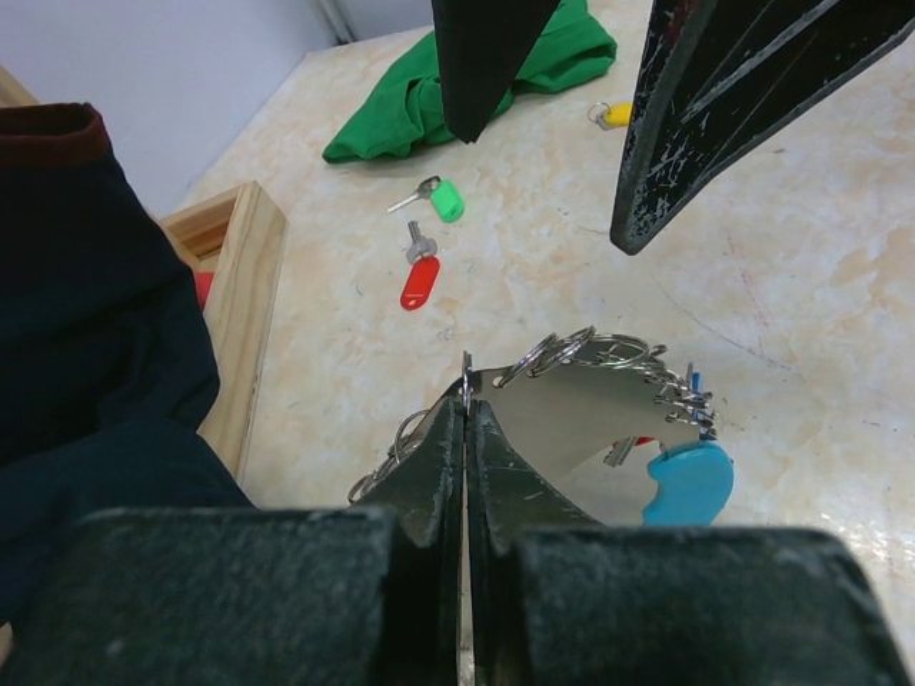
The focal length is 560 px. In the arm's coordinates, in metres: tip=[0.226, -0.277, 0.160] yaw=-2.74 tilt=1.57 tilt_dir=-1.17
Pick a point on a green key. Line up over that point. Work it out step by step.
Green key: at (446, 199)
Spot straight below the gripper: (598, 577)
Error right in the picture ≈ -0.075 m
Error up in the picture ≈ 0.296 m
Picture right, in the arm's axes = (cos(yaw), sin(yaw)) = (cos(-2.74), sin(-2.74)) = (-0.920, -0.391)
Picture up, in the arm's axes = (-sin(yaw), cos(yaw)) = (0.391, -0.920)
Move = error right × picture right + error up × picture up = -0.075 × (-0.920, -0.391) + 0.296 × (0.391, -0.920) = (0.185, -0.243) m
Goal = tip + move = (0.226, -0.277) + (0.185, -0.243) = (0.411, -0.520) m
Distance to move = √(0.185² + (-0.243)²) = 0.305 m
Lined up before the move (within 0.02 m)? 0.305 ≥ 0.02, so no
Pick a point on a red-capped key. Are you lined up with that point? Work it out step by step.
Red-capped key: at (423, 272)
Spot straight below the gripper: (598, 577)
Error right in the picture ≈ -0.094 m
Error up in the picture ≈ 0.226 m
Picture right, in the arm's axes = (cos(yaw), sin(yaw)) = (cos(-2.74), sin(-2.74)) = (-0.920, -0.391)
Picture up, in the arm's axes = (-sin(yaw), cos(yaw)) = (0.391, -0.920)
Move = error right × picture right + error up × picture up = -0.094 × (-0.920, -0.391) + 0.226 × (0.391, -0.920) = (0.175, -0.171) m
Goal = tip + move = (0.226, -0.277) + (0.175, -0.171) = (0.401, -0.448) m
Distance to move = √(0.175² + (-0.171)²) = 0.245 m
Lined up (within 0.02 m)? 0.245 ≥ 0.02, so no
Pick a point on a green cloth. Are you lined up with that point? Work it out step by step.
Green cloth: at (402, 115)
Spot straight below the gripper: (598, 577)
Error right in the picture ≈ -0.096 m
Error up in the picture ≈ 0.366 m
Picture right, in the arm's axes = (cos(yaw), sin(yaw)) = (cos(-2.74), sin(-2.74)) = (-0.920, -0.391)
Picture up, in the arm's axes = (-sin(yaw), cos(yaw)) = (0.391, -0.920)
Move = error right × picture right + error up × picture up = -0.096 × (-0.920, -0.391) + 0.366 × (0.391, -0.920) = (0.231, -0.299) m
Goal = tip + move = (0.226, -0.277) + (0.231, -0.299) = (0.457, -0.576) m
Distance to move = √(0.231² + (-0.299)²) = 0.378 m
Lined up (within 0.02 m)? 0.378 ≥ 0.02, so no
